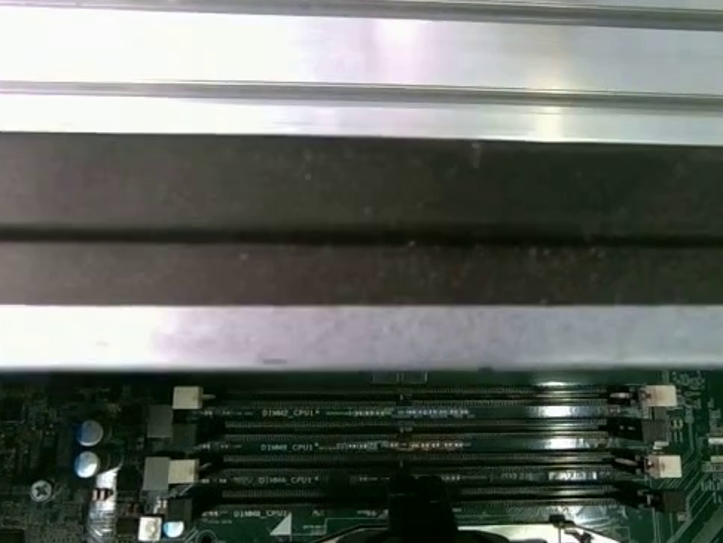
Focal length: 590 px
<question>Roughly how far is the spot at pixel <210, 524> from the spot at pixel <150, 206> in the actual scene (cm)?</question>
<answer>16.2</answer>
<question>Roughly how far is the spot at pixel <46, 344> from the spot at pixel <412, 418> in the actual scene (cm)?</question>
<answer>15.4</answer>
<question>Roughly how far is the spot at pixel <8, 156> from the spot at pixel <393, 211> in the actual scene (cm)?</question>
<answer>3.0</answer>
<question>Tell me the distance between the camera and the spot at pixel <46, 344>. Use cm.</question>
<answer>4.5</answer>
<question>Is the camera closer to the spot at pixel <412, 418> than to the spot at pixel <150, 206>? Return a boolean.</question>
<answer>False</answer>
<question>Which is farther from the spot the photo was taken from, the spot at pixel <393, 211> or the spot at pixel <210, 524>?</question>
<answer>spot at pixel <210, 524></answer>
<question>Depth to the spot at pixel <70, 503>, please. Use cm.</question>
<answer>18.2</answer>
